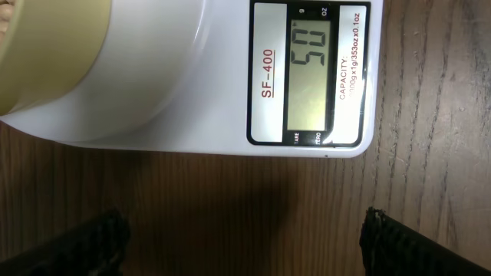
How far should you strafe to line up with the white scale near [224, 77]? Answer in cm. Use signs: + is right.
-1
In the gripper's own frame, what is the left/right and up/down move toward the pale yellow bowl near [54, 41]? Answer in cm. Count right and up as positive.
[-6, 7]
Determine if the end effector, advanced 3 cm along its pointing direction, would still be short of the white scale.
yes
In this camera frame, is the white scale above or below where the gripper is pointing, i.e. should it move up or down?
up
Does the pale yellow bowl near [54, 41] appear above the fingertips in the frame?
yes
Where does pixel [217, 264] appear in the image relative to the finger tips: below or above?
below
